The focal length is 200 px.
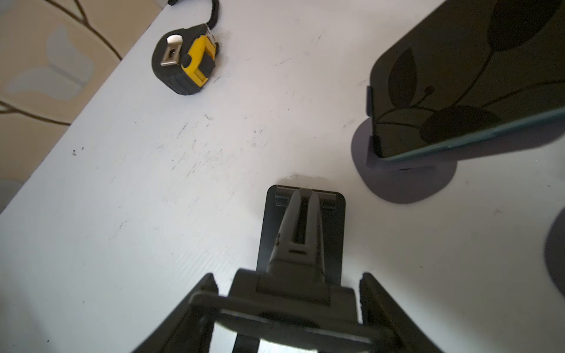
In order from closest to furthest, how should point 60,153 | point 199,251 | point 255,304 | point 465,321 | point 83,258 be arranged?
1. point 255,304
2. point 465,321
3. point 199,251
4. point 83,258
5. point 60,153

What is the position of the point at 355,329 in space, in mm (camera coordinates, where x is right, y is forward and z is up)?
(20, 60, -45)

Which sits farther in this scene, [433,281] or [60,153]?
[60,153]

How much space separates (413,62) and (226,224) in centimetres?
18.8

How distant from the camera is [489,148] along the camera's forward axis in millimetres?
84

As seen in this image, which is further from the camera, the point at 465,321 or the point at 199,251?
the point at 199,251

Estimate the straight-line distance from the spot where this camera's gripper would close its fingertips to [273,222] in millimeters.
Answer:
80

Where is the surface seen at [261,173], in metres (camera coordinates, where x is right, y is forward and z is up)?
(-0.028, 0.199, -0.002)

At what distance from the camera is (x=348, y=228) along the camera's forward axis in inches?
6.81

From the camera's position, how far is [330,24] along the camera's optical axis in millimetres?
223

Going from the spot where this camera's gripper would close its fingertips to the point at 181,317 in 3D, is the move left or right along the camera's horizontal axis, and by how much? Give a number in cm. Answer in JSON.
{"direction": "left", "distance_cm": 3.4}

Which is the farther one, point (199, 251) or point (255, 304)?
point (199, 251)

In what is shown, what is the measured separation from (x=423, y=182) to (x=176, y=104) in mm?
273

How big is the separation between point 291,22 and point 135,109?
21.5cm

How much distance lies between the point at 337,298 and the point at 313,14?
26.5cm

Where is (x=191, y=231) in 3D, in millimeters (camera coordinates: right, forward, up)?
(-99, 198, -57)

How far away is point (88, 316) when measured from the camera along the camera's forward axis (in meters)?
0.20

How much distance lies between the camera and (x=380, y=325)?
0.222 feet

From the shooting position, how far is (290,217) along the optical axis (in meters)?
0.12

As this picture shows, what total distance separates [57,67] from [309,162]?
37.5 cm

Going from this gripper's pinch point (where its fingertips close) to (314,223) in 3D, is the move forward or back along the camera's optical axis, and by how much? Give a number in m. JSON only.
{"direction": "forward", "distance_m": 0.025}

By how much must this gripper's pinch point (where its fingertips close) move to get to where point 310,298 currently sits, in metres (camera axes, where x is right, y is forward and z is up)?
(0.009, -0.021, 0.006)

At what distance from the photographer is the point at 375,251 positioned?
16.6 cm

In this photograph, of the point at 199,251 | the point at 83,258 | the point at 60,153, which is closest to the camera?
the point at 199,251

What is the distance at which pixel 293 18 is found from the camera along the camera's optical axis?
0.23 metres

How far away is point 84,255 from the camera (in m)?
0.21

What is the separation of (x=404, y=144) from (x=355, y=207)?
78mm
